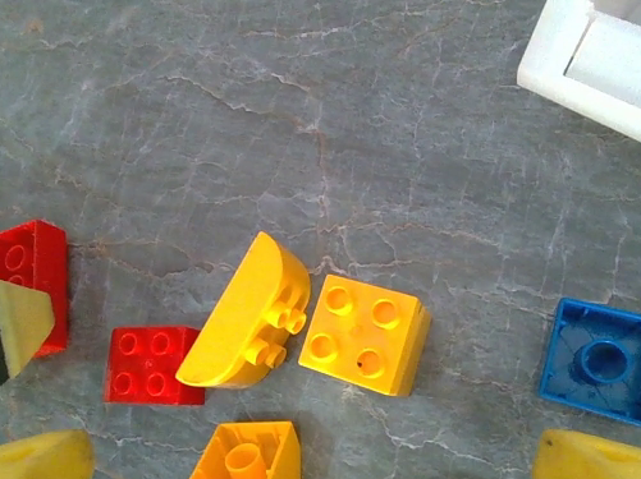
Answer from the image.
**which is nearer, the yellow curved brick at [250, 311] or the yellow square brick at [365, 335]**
Pretty sure it's the yellow square brick.

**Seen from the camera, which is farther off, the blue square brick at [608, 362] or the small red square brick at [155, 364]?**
The small red square brick is farther.

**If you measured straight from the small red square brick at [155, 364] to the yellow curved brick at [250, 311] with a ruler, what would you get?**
Straight line: 5.3 centimetres.

